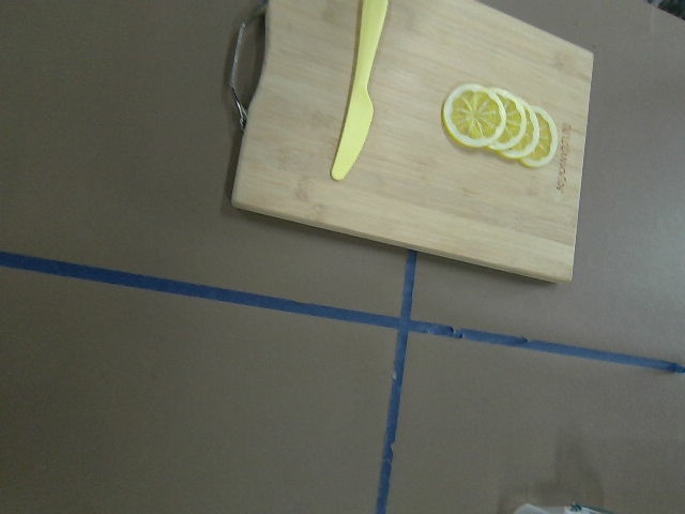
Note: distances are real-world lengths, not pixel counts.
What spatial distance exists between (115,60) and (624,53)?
526 millimetres

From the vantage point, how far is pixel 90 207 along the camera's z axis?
36.4 centimetres

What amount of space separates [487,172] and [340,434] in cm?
27.0

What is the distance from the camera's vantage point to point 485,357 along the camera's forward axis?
1.537 ft

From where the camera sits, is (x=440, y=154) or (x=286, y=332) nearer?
(x=286, y=332)

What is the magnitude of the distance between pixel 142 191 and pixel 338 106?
17.2 centimetres

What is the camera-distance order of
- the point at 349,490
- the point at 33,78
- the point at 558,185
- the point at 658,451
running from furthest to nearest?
the point at 658,451 > the point at 558,185 > the point at 349,490 > the point at 33,78

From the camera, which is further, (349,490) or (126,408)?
(349,490)

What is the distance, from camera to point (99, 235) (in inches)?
14.36

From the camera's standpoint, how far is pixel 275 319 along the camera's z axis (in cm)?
40.4

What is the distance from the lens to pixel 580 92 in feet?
1.672

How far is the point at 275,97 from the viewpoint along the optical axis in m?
0.402

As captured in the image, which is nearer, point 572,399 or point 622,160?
point 572,399

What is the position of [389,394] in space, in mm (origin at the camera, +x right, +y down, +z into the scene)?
(40, 117, 433)

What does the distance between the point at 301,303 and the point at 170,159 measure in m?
0.153

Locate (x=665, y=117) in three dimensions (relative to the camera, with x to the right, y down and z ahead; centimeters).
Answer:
(37.0, -16.4, 57.0)

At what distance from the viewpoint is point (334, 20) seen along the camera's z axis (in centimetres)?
42.3

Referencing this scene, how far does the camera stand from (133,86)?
1.244ft

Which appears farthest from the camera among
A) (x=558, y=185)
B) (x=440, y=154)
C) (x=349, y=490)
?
(x=558, y=185)

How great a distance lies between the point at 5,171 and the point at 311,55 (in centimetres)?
24.6

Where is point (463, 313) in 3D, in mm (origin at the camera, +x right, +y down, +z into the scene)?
(113, 50, 464)

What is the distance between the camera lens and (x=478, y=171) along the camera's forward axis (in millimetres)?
463

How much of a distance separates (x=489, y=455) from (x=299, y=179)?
307mm
